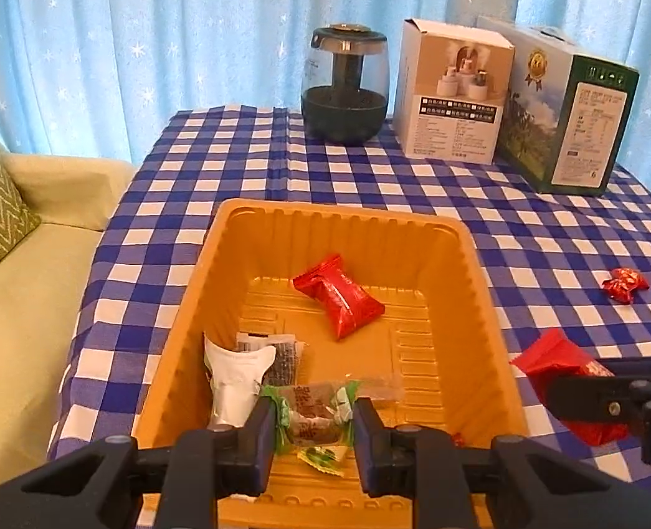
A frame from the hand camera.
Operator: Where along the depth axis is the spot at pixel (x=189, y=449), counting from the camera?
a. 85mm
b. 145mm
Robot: a
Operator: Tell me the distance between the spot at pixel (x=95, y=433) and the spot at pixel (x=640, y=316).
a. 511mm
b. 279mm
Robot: a
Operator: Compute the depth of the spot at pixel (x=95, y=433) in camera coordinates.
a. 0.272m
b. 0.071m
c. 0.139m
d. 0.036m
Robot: a
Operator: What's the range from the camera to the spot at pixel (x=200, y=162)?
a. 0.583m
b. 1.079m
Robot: a
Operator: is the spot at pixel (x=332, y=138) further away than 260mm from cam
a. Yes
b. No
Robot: a
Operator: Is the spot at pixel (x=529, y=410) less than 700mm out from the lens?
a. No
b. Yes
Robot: b
